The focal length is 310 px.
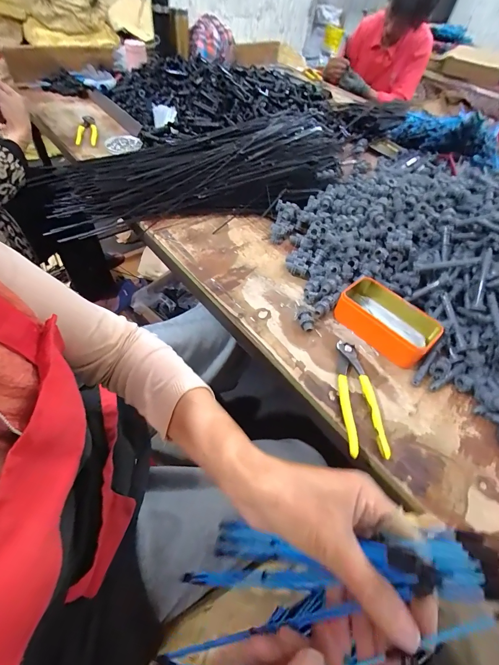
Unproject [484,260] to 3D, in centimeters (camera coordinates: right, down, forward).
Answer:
(35.8, -11.0, 47.1)

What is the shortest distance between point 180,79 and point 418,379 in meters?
1.032

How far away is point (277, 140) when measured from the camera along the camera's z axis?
0.727m

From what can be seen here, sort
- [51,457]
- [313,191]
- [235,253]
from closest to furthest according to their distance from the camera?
[51,457], [235,253], [313,191]

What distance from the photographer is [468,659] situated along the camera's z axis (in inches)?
12.14

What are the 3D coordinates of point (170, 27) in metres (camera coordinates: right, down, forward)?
(-0.278, -1.068, 1.078)

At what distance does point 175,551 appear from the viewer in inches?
14.88

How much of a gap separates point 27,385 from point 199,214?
508mm

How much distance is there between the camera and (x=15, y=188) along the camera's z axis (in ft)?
2.238

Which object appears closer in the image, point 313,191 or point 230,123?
point 313,191

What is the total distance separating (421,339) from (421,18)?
173.7 cm

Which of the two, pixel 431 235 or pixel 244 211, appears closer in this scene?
pixel 431 235

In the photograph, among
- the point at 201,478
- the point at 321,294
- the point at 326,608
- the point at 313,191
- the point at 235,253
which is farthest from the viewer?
the point at 313,191

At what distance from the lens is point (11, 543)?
0.196 m

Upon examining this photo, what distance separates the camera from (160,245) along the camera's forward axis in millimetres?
586

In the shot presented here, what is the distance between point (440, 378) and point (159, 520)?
16.93 inches

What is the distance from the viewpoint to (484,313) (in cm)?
45.9

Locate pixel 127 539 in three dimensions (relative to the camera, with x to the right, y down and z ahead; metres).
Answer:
(-0.164, 0.279, 0.415)

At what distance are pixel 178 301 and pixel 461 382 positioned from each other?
1019 millimetres

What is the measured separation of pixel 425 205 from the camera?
0.557 metres

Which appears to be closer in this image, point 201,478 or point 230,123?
point 201,478

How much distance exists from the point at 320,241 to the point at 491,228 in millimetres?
268

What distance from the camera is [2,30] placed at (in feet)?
5.309
